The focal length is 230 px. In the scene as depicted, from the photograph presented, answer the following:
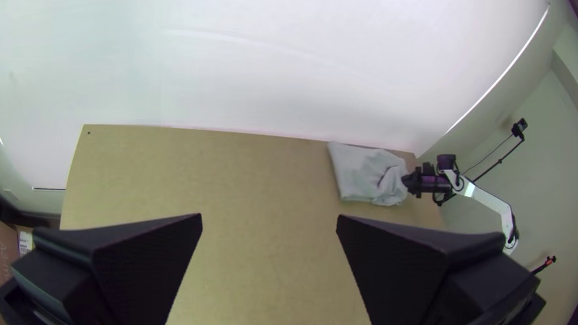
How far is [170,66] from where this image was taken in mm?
364

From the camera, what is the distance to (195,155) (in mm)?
474

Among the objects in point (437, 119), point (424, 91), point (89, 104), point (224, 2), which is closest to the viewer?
point (224, 2)

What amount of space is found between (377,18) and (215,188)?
506 millimetres

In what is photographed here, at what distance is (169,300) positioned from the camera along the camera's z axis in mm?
66

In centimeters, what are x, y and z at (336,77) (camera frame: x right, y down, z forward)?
(11.8, -20.6, 51.9)

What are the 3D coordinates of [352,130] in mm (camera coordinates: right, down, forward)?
(213, -106, 736)

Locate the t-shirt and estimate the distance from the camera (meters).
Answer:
(362, 172), 0.694 meters

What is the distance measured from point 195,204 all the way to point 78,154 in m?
0.298

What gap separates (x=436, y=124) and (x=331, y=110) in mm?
637

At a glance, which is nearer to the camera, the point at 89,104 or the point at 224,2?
the point at 224,2

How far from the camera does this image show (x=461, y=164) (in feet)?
4.708

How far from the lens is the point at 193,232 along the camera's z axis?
92mm

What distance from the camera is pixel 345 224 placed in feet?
0.331

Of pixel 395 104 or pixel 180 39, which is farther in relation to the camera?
pixel 395 104

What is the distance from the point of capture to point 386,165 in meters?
0.774

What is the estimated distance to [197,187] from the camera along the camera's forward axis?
1.429ft

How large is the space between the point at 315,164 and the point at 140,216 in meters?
0.447
